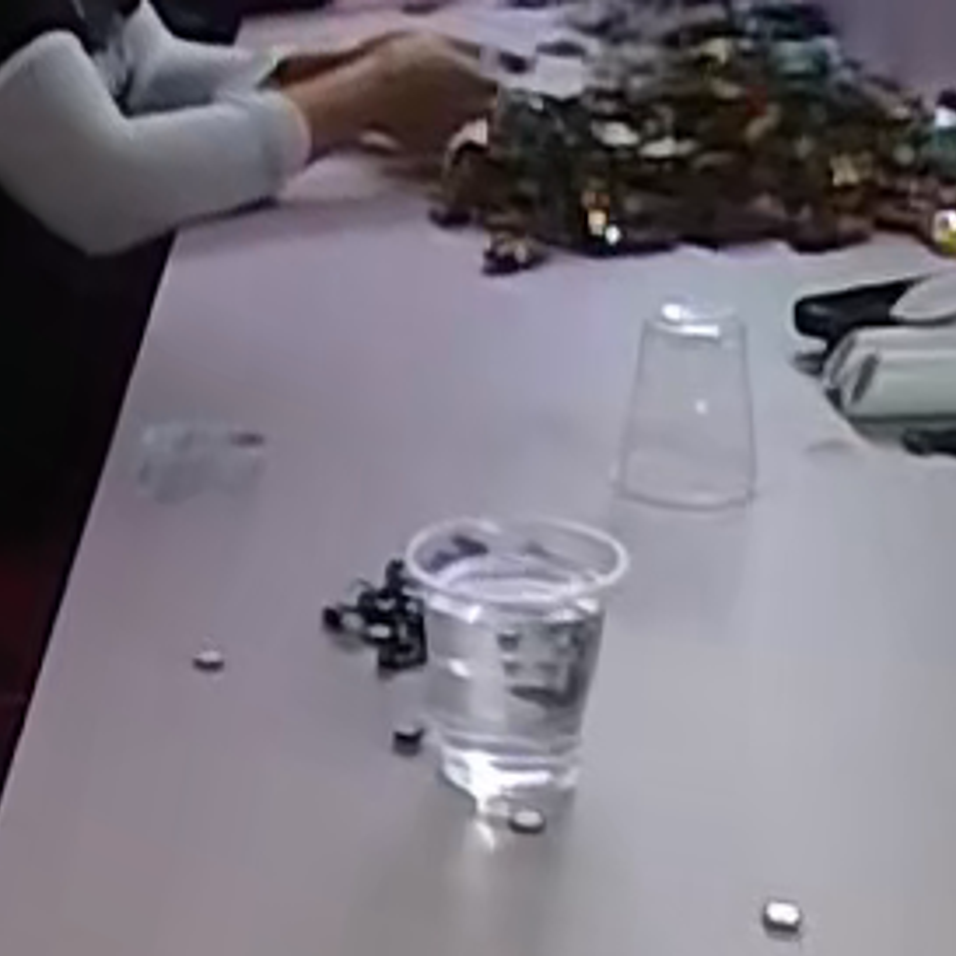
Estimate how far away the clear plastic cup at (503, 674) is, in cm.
61.9
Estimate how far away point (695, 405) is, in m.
0.81
